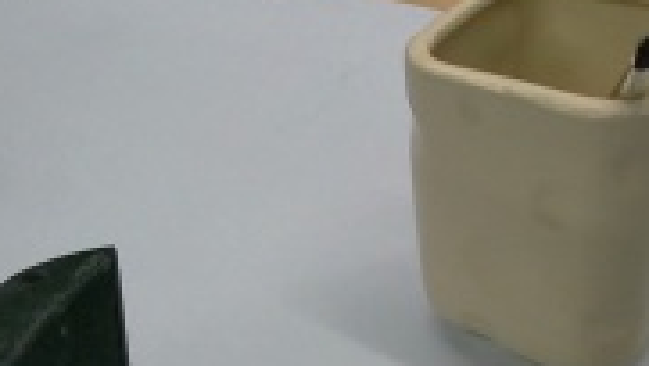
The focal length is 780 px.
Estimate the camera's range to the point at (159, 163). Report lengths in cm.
40.1 cm
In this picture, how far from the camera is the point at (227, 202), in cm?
36.5 cm
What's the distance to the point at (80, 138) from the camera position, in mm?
432 mm
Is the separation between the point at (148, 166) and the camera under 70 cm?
yes
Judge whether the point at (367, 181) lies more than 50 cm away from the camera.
no
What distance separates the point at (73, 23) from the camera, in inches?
22.1 in
